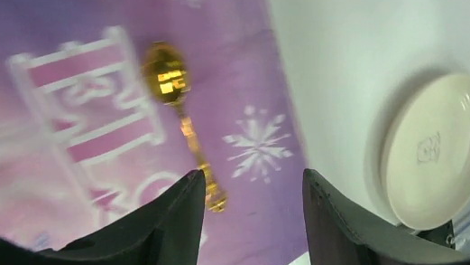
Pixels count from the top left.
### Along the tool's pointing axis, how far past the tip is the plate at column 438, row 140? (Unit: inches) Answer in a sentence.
The forward distance from the fingertips along the gripper's axis to the plate at column 438, row 140 is 8.1 inches.

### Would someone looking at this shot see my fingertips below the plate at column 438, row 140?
Yes.

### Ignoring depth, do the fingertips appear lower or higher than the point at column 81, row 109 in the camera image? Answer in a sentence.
The fingertips are lower in the camera image.

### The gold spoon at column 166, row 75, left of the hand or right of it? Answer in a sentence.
Horizontally, the gold spoon at column 166, row 75 is offset from the gripper to the left.

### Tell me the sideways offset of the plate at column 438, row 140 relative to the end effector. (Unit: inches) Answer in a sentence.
The arm's lateral step to align the jaws with the plate at column 438, row 140 is 9.6 inches to the right.

